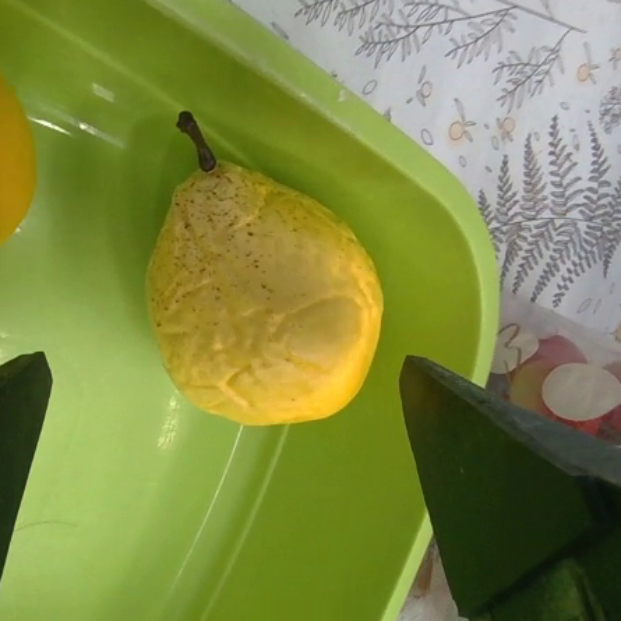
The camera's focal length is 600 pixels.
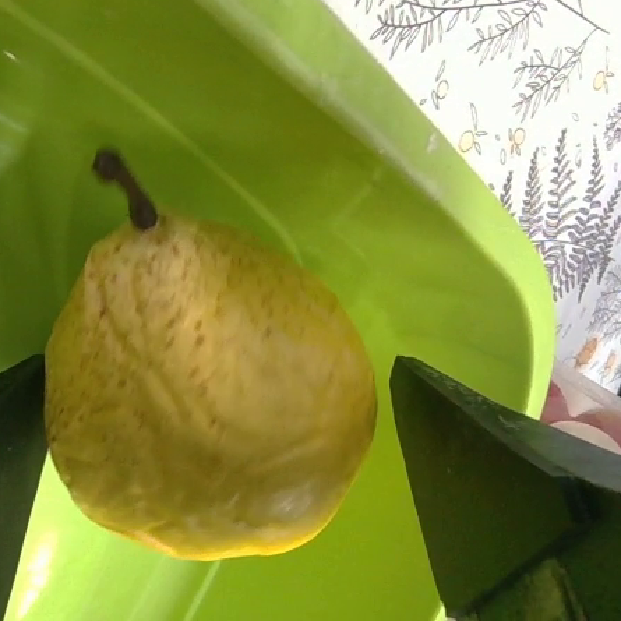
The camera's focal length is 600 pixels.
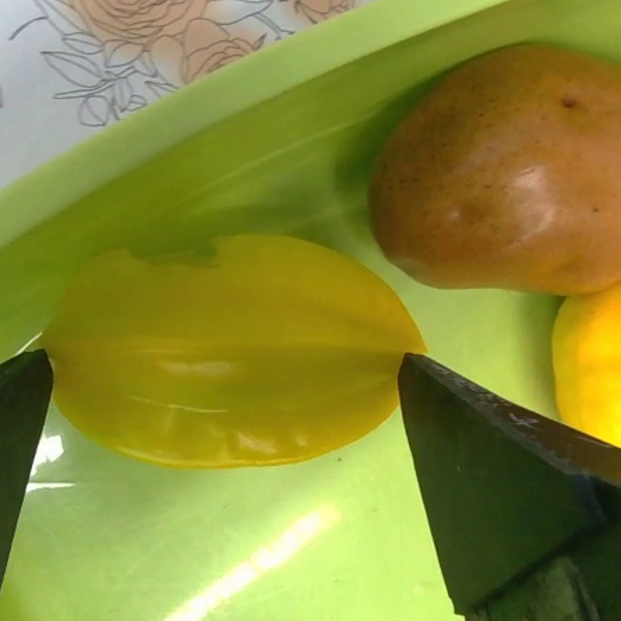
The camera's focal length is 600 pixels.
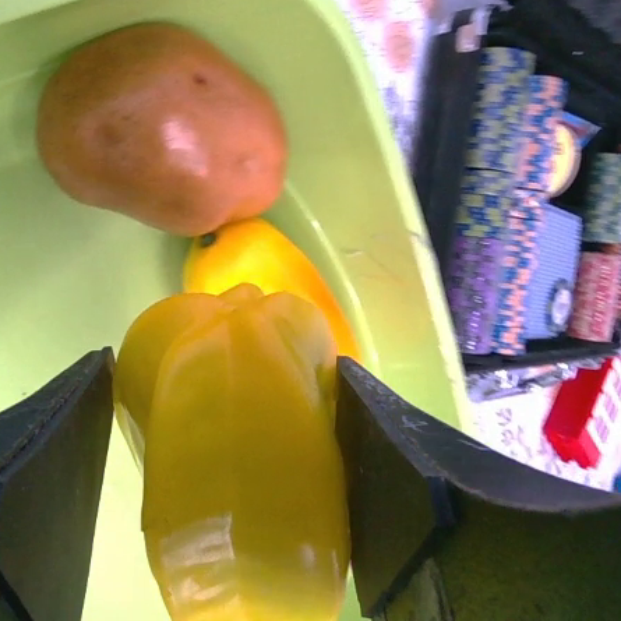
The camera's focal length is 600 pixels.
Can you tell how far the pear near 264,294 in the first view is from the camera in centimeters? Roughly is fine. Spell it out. Sixteen centimetres
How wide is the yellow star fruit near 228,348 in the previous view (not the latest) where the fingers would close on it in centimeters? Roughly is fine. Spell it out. Six centimetres
